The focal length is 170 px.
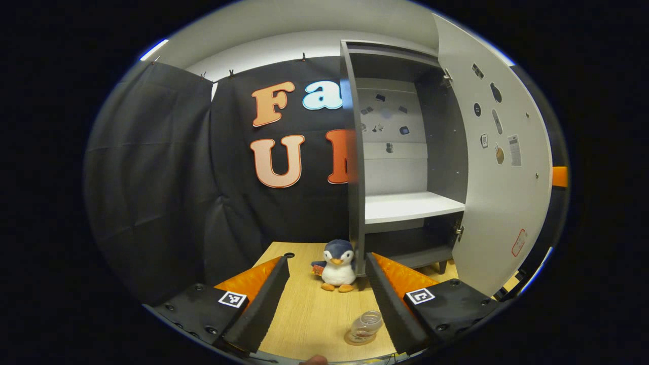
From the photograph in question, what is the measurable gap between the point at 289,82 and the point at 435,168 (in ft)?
3.253

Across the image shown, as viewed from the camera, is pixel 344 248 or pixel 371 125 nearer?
pixel 344 248

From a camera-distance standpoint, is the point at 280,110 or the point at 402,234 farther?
the point at 280,110

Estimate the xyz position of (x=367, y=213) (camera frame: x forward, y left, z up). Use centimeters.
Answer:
(42.8, -12.4, -9.0)

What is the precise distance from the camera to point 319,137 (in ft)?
2.754

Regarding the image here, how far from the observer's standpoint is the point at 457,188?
418 millimetres

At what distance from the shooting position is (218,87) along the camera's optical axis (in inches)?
33.04

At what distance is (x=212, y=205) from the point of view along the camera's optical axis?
0.799 m

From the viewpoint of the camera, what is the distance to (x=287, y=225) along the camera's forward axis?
2.973 ft

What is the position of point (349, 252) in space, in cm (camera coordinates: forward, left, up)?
(47.5, -8.6, -25.0)

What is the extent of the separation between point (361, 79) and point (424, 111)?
1.121ft

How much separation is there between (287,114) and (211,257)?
1.070 m

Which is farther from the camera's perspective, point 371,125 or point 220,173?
point 220,173

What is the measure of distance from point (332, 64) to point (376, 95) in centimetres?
51.1

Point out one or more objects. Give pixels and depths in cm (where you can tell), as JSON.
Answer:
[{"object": "table", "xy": [309, 314]}, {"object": "plush penguin", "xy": [336, 264], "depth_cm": 46.8}, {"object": "cabinet", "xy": [405, 152], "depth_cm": 62.7}, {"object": "coaster", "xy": [352, 340]}]

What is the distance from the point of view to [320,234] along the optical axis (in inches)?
35.51

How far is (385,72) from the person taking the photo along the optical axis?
50.6 centimetres

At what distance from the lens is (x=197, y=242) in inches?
25.67
